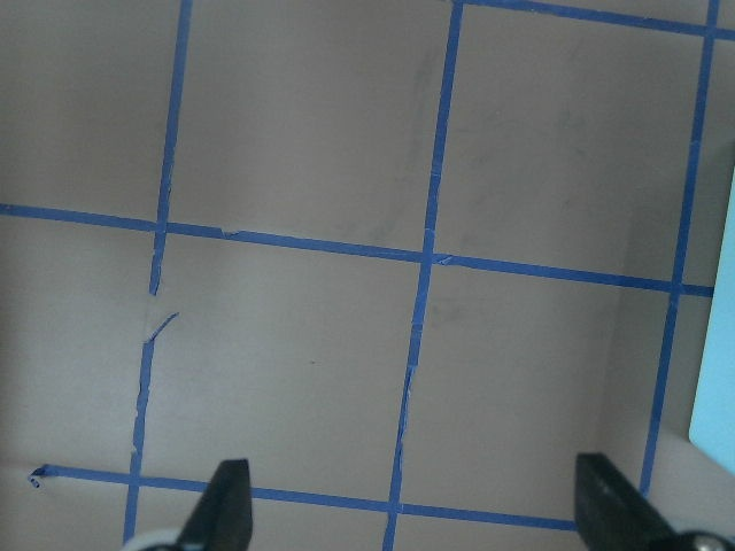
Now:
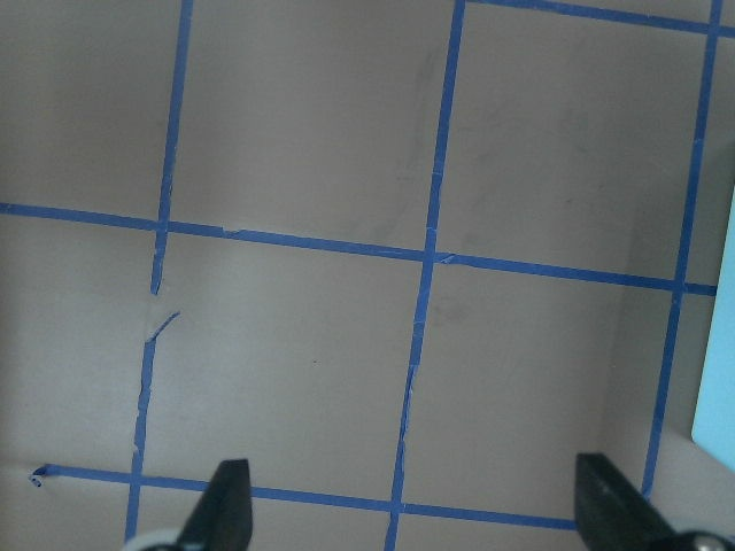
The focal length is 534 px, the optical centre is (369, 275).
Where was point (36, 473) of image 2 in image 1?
[34, 474]
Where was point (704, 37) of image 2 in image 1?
[701, 39]
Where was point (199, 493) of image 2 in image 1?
[198, 493]
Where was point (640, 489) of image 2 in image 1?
[638, 489]
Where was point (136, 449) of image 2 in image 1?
[134, 449]
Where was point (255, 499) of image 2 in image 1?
[255, 500]
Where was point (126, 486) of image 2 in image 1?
[125, 486]
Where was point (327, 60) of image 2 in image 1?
[326, 61]
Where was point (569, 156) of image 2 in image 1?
[566, 158]
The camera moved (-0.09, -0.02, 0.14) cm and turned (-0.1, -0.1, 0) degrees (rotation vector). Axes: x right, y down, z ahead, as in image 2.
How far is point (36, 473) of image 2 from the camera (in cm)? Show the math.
Same point in image 1: (34, 474)
Lens distortion: small
With the camera's turn undone = (34, 474) rotated by (0.1, 0.1, 0) degrees = (36, 473)
Shift in x = 36 − 36 = 0 px, too small to triangulate
Depth ≈ 49.6 cm
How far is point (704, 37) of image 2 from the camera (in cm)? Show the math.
Same point in image 1: (701, 39)
Lens distortion: small
With the camera's turn undone = (701, 39) rotated by (0.1, 0.1, 0) degrees = (703, 38)
Shift in x = 703 − 704 = -1 px, too small to triangulate
Depth ≈ 48.6 cm
